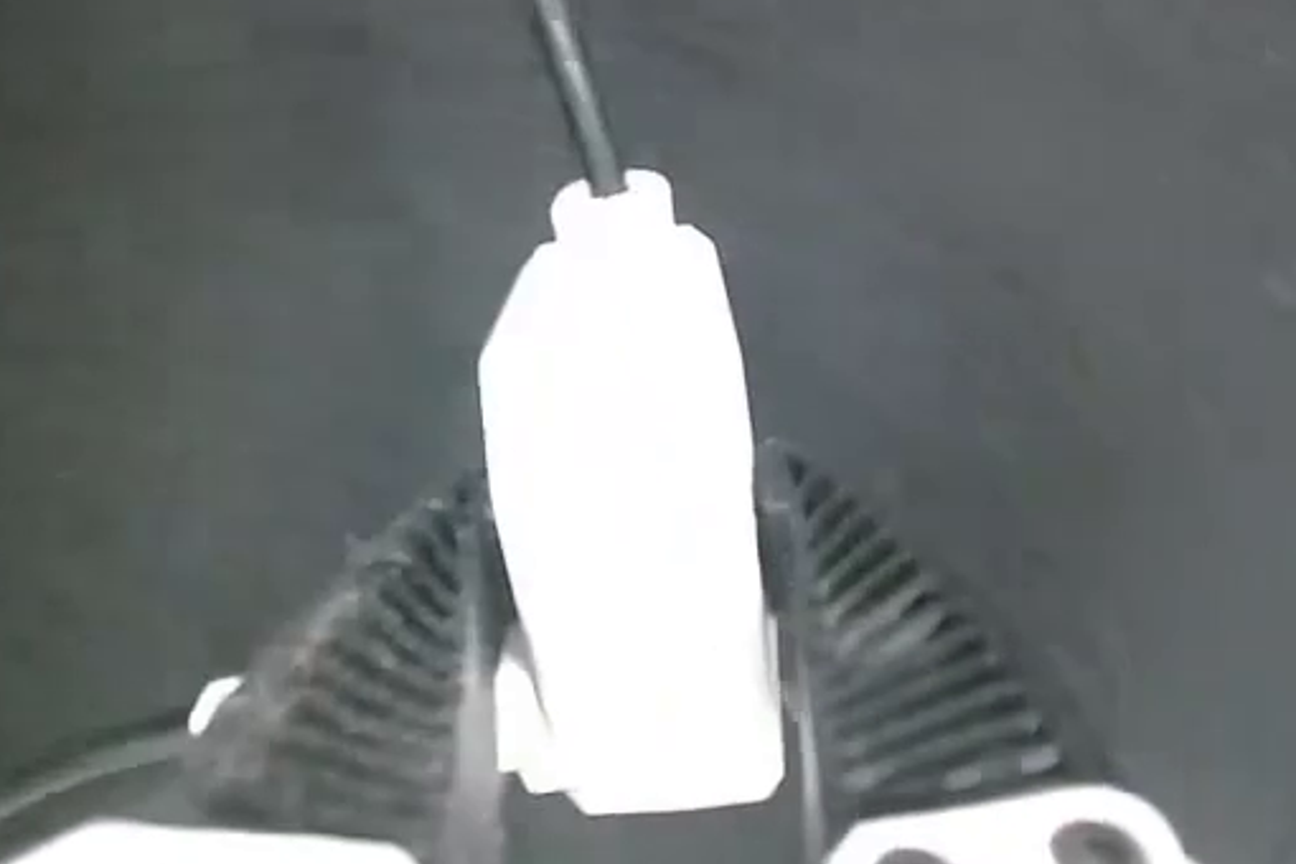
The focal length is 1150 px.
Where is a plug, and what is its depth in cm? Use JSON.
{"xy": [616, 473], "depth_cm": 11.0}
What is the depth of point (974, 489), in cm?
17.0
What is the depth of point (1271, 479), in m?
0.179
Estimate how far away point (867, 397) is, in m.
0.161
